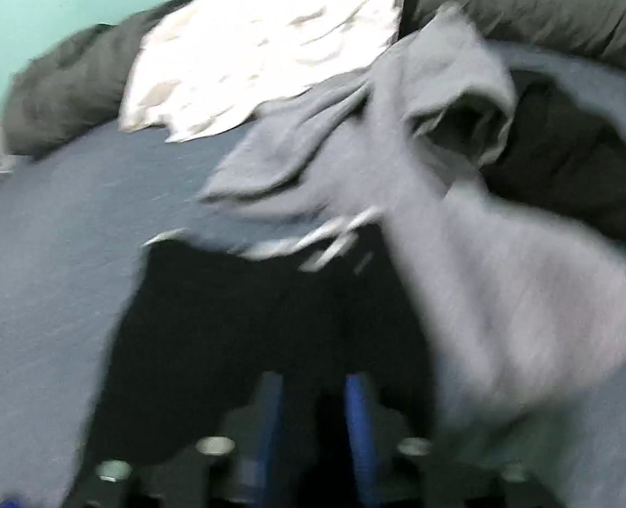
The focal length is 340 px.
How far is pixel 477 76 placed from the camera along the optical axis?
0.690 ft

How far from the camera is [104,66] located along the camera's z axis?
52.0 cm

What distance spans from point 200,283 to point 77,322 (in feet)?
0.590

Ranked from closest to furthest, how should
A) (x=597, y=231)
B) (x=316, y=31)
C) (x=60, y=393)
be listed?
(x=597, y=231) → (x=60, y=393) → (x=316, y=31)

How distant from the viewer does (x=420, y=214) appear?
7.98 inches

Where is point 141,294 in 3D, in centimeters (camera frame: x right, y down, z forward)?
(-14.2, 3.0, 25.2)

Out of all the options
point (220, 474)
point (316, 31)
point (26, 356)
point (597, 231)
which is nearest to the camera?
point (220, 474)

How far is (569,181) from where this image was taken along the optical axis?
20.3 cm

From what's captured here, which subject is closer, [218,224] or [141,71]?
[218,224]

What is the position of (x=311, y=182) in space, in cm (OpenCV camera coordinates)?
(-0.2, -6.2, 29.1)

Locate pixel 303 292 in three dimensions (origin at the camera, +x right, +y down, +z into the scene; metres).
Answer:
(-0.006, 0.024, 0.214)

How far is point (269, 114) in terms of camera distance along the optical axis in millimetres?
361

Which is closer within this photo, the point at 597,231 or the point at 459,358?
the point at 459,358

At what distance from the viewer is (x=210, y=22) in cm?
45.9

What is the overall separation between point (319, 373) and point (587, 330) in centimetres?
15.1

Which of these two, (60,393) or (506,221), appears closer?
(506,221)

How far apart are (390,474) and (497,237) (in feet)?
0.438

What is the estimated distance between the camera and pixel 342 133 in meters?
0.288

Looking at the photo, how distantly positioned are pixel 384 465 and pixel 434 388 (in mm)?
117

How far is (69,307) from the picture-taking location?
0.308 meters

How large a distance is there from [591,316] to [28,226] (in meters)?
0.778

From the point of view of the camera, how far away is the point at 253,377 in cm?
19.2

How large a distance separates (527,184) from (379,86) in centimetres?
15.1
